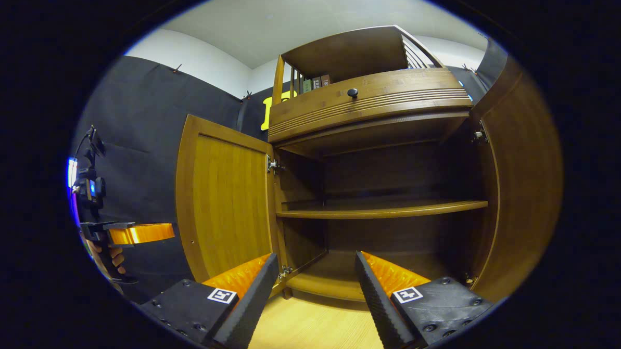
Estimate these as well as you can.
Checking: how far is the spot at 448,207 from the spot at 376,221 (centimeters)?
Around 43.9 centimetres, point to point.
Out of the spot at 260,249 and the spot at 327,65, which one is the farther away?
I think the spot at 327,65.
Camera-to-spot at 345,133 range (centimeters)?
The spot at 345,133 sits about 42.6 centimetres away.
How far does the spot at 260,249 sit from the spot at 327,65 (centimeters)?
It's about 96.2 centimetres.
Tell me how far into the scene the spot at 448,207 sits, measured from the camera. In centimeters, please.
I'd estimate 24.1 centimetres.
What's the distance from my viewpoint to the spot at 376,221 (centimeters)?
Looks like 65.2 centimetres.
